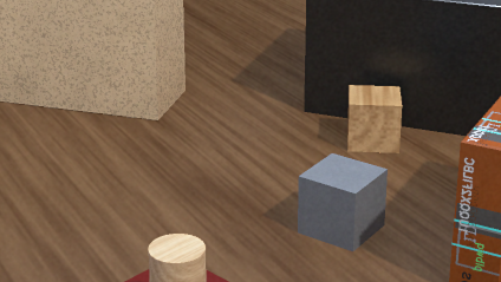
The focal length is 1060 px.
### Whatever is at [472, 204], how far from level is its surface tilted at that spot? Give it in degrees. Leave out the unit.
90

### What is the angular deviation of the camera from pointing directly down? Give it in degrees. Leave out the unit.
65

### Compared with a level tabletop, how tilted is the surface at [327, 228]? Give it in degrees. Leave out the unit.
90

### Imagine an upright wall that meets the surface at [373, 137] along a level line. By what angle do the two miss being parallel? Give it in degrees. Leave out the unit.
0

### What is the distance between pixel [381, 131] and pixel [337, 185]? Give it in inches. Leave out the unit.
4

